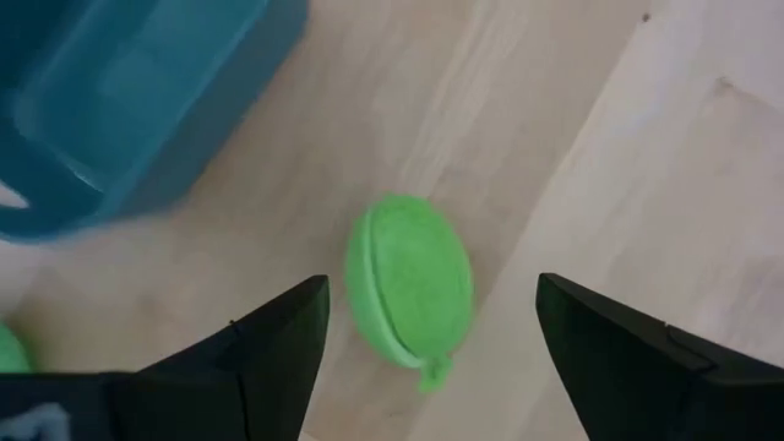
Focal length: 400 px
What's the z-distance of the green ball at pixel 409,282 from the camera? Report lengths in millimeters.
139 mm
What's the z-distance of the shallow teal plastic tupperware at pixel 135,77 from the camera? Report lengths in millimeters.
169 mm
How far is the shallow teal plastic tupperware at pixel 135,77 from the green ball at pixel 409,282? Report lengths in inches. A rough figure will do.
6 in
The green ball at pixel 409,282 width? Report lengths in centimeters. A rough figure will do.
6 cm
